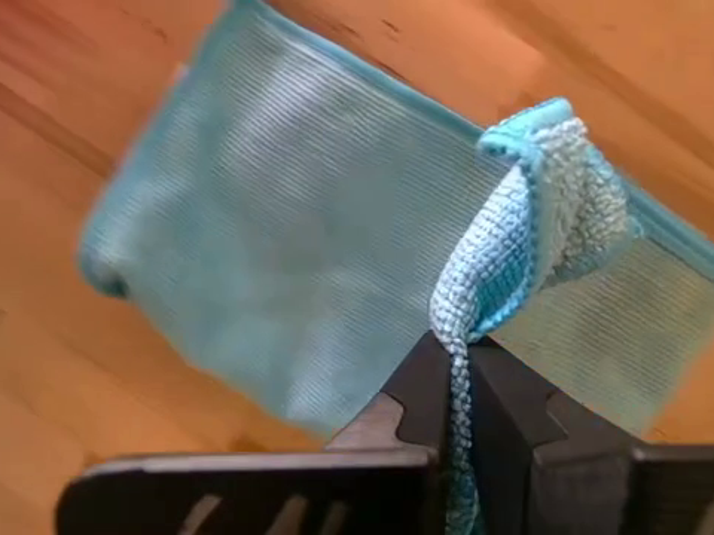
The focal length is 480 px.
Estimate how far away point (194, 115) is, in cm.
20.3
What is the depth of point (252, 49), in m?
0.195
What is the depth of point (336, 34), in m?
0.191
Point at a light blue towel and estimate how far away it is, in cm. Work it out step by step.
Pixel: (305, 202)
Edge pixels: (169, 98), (656, 409)
Apparent size = sqrt((656 - 169)^2 + (409 - 98)^2) = 578 px
Physical size ≈ 24.3 cm
Depth = focal length * physical size / apparent size = 480 * 24.3 / 578 = 20.2 cm
